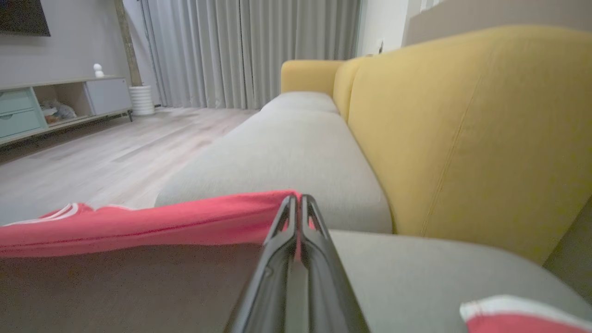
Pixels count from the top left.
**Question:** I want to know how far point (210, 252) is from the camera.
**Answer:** 28.6cm

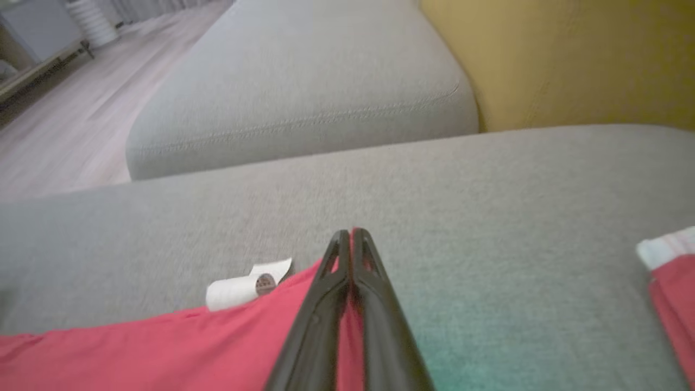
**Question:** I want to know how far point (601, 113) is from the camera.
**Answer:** 29.6cm

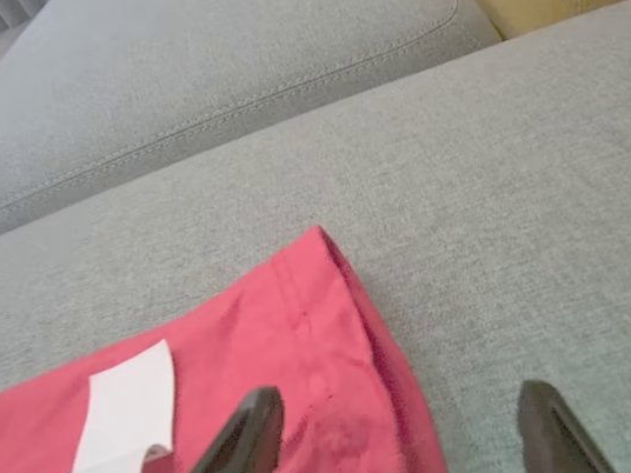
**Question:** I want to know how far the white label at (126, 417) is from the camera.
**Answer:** 14.4cm

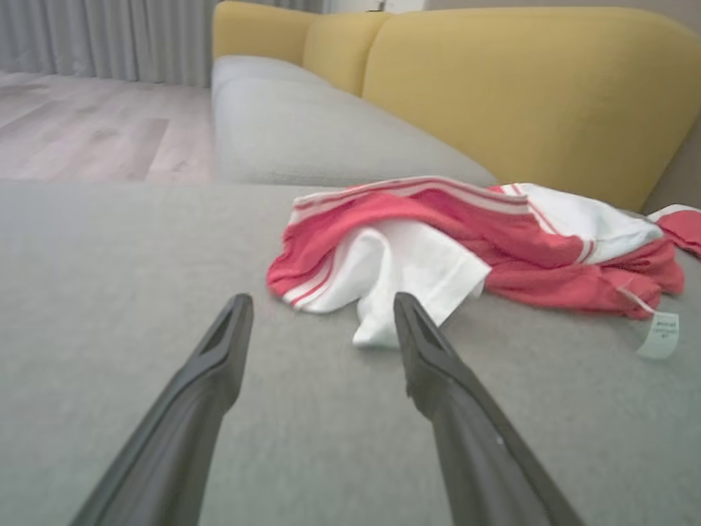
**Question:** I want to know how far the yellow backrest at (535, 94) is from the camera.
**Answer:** 74.4cm

